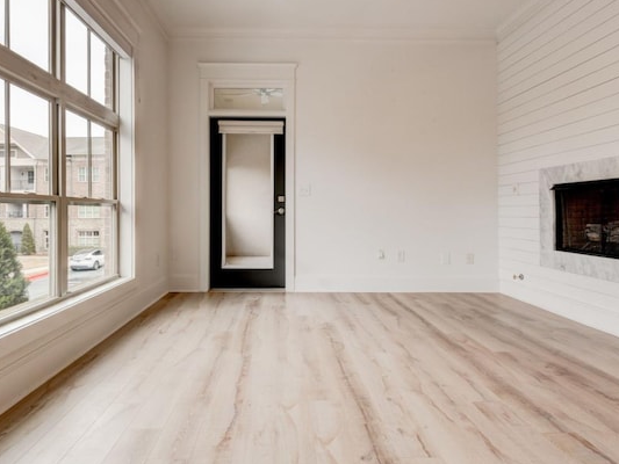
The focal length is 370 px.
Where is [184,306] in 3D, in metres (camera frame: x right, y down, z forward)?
(-1.18, 0.71, 3.43)

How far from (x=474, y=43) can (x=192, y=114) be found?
10.7 feet

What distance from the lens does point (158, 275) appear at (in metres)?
3.71

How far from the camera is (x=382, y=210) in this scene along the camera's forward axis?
13.9 ft

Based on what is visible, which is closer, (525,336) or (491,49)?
(525,336)

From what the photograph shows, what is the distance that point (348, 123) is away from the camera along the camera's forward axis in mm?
4198

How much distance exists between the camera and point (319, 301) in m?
3.79

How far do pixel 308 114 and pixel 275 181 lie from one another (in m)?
0.83

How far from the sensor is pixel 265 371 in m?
2.03

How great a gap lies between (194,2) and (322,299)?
3141 mm

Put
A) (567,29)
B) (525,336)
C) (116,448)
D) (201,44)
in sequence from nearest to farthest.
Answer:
(116,448)
(525,336)
(567,29)
(201,44)

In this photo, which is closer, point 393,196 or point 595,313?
point 595,313

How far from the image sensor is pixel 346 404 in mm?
1696

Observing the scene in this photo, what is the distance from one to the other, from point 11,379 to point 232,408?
1006 millimetres

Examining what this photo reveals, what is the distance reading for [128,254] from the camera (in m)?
3.01

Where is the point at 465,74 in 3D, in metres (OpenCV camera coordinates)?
(1.75, -1.77, 4.31)

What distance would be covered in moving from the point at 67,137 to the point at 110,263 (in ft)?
3.54

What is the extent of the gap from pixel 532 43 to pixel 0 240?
455 cm

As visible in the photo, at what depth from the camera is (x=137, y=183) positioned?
10.1ft

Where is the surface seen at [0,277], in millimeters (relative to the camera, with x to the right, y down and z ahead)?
(-1464, 218, 1678)

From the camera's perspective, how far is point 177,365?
2.07 meters

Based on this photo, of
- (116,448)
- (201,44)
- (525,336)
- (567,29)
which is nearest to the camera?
(116,448)

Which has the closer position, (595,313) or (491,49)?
(595,313)
